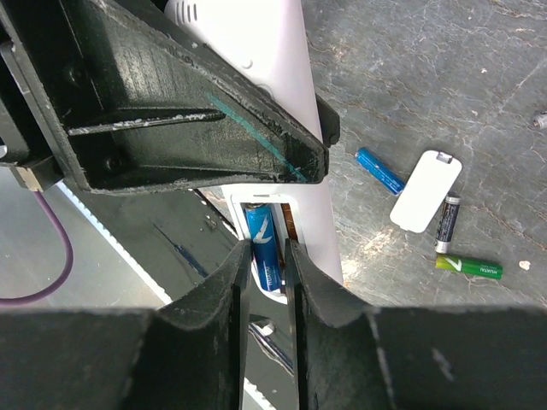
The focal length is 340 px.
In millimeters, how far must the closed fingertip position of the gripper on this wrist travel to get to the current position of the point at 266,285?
18

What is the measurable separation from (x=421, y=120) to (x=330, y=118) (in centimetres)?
14.2

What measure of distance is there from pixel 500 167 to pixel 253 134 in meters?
0.20

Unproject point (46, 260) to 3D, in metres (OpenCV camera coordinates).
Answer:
(-0.289, 0.071, 0.424)

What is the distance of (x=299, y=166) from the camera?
4.11 inches

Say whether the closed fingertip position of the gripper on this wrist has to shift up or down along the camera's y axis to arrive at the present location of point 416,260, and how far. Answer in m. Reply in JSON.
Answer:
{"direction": "down", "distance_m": 0.025}

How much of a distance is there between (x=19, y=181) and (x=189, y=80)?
0.224 ft

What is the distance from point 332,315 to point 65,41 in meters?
0.11

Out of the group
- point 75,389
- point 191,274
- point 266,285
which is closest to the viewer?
point 75,389

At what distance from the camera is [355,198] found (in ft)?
0.86

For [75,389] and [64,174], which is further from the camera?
[64,174]

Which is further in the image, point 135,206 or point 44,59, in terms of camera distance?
point 135,206

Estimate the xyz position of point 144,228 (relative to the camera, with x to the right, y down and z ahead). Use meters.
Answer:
(-0.134, 0.024, 0.348)

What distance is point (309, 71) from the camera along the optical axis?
4.30 inches

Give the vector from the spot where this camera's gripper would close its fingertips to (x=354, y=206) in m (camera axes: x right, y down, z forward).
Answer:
(0.067, -0.018, 0.115)

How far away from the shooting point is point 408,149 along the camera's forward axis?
0.24m

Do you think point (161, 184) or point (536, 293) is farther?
point (536, 293)

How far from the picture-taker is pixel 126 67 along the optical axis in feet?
0.33

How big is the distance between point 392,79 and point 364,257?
13.7 cm

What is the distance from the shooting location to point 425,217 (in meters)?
0.24

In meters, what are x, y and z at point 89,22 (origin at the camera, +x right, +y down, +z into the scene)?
(-0.053, -0.053, 0.095)

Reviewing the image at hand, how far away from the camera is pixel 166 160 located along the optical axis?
0.12m

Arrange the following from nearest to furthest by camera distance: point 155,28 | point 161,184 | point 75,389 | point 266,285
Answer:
point 75,389
point 155,28
point 161,184
point 266,285

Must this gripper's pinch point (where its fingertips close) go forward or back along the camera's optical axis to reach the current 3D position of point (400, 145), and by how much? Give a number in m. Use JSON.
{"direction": "forward", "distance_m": 0.092}

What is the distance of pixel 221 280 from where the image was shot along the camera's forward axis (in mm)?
98

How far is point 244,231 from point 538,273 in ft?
0.72

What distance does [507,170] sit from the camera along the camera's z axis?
0.22 meters
